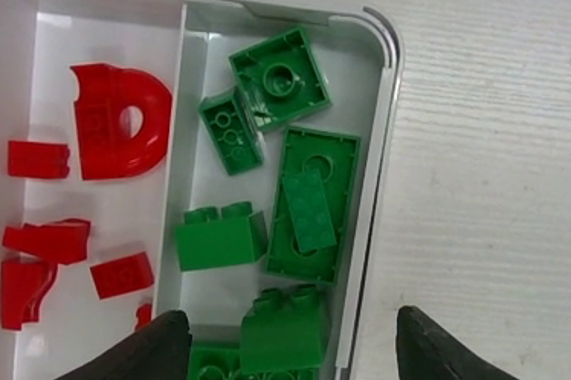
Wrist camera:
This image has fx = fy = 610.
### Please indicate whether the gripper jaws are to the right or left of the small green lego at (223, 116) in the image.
Right.

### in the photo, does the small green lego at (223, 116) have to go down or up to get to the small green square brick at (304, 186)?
Down.

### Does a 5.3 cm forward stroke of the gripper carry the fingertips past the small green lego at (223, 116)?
No.

